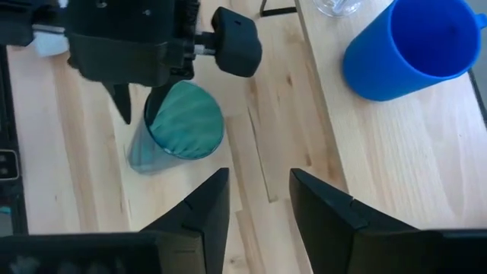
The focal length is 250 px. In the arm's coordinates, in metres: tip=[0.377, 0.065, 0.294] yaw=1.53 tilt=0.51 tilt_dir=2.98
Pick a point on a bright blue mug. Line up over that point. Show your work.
Bright blue mug: at (415, 49)
Going straight down, the gripper lands at: (236, 176)
Gap right in the image ≈ 0.184 m
Gap up in the image ≈ 0.135 m
Image right, in the arm's axes = (cos(yaw), sin(yaw)) = (cos(1.53), sin(1.53)) = (0.041, 0.999)
Image up, in the arm's axes = (-sin(yaw), cos(yaw)) = (-0.999, 0.041)
Move = gap right * image right + gap up * image up = 0.184 * (0.041, 0.999) + 0.135 * (-0.999, 0.041) = (-0.127, 0.189) m
Target = tip + move = (0.377, 0.065) + (-0.127, 0.189) = (0.250, 0.254) m
Distance to move = sqrt((-0.127)^2 + 0.189^2) = 0.228 m
Lined up before the move (within 0.02 m)? 0.228 >= 0.02, so no
